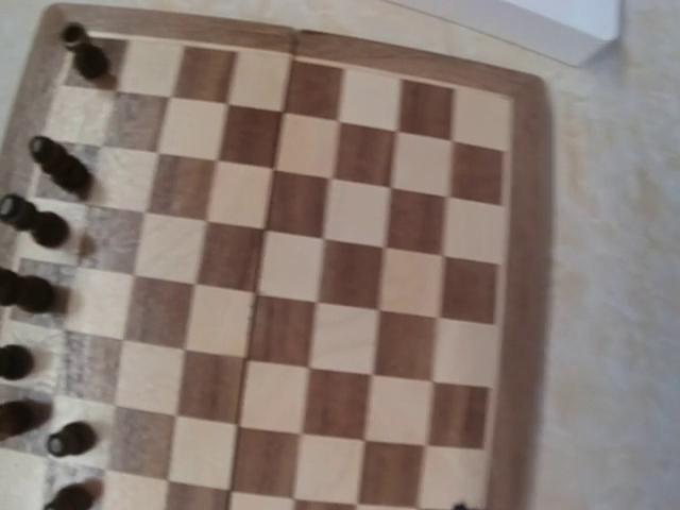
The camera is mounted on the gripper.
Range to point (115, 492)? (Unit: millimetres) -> 229 millimetres
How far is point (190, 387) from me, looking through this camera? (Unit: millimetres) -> 241 millimetres
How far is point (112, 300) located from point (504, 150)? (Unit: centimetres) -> 21.3 centimetres
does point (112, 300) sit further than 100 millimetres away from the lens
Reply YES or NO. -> YES
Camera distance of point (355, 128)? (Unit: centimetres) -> 27.2 centimetres
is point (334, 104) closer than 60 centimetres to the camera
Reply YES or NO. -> YES
